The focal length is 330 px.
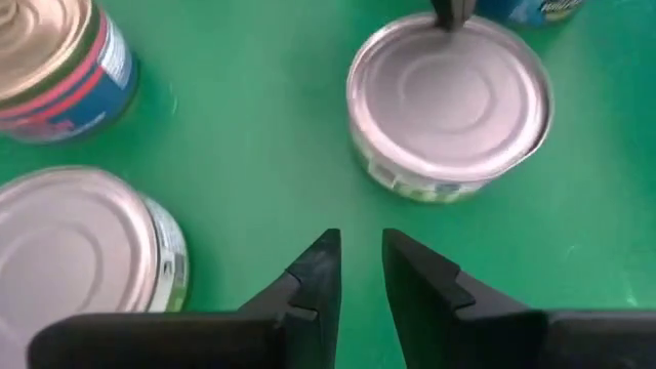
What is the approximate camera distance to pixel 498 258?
147 mm

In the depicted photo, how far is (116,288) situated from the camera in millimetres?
117

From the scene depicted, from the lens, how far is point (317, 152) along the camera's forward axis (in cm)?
17.0

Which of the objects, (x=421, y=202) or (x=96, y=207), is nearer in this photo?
(x=96, y=207)

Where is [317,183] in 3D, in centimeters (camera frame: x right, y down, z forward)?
(-0.8, -0.1, 16.4)

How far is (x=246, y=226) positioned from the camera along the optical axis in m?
0.158

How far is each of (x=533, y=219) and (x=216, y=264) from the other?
147 millimetres

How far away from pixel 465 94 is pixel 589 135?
0.267 feet

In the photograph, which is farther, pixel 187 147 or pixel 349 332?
pixel 187 147

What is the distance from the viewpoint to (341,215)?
157mm

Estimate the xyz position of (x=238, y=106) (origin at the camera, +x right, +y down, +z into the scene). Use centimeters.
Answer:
(-5.2, -4.3, 18.2)

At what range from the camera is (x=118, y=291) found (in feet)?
0.382

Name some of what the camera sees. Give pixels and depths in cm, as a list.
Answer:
- silver-lidded tin (446,97): 13.7 cm

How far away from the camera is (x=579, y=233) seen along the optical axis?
0.150 m

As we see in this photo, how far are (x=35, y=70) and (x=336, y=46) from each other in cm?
14.4

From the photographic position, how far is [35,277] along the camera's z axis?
0.398ft

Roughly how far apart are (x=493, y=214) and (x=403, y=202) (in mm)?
42
